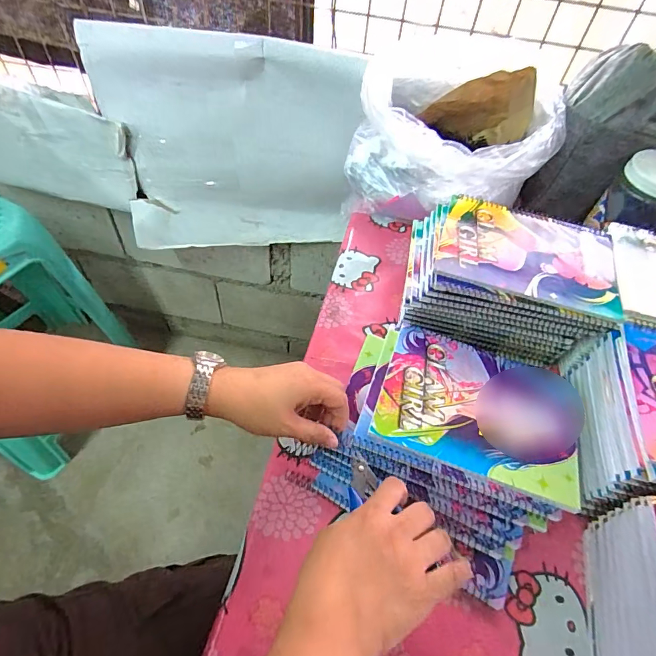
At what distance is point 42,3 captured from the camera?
2.358 ft

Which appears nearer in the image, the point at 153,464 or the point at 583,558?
the point at 583,558

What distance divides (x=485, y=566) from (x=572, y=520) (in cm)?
11.2

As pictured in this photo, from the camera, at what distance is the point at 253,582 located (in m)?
0.366

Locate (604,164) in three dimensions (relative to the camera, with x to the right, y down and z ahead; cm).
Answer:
(39.2, -23.1, 58.1)

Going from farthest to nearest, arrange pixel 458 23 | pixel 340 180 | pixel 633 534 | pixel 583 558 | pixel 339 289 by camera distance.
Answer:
pixel 340 180 > pixel 458 23 > pixel 339 289 > pixel 583 558 > pixel 633 534

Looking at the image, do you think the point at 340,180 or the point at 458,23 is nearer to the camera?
the point at 458,23

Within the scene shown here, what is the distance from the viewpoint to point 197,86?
74.7cm

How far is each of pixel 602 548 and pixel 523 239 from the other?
33.1 centimetres

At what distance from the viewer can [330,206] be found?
0.897 metres

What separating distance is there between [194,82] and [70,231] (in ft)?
1.850

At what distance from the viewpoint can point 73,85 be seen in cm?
83.3

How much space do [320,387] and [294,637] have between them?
186 millimetres

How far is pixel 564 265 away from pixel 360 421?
295 mm

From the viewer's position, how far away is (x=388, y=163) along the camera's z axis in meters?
0.625

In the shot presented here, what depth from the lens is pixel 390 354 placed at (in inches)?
18.03

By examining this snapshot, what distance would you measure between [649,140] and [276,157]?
62.0 centimetres

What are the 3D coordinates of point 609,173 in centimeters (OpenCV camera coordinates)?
(40.2, -22.1, 58.5)

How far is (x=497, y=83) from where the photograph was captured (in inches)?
24.82

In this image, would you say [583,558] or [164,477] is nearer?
[583,558]

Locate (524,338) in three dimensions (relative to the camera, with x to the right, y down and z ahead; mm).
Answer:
(235, 13, 489)

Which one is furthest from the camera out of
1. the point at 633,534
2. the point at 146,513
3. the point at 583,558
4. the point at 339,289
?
the point at 146,513

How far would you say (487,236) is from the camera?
19.28 inches
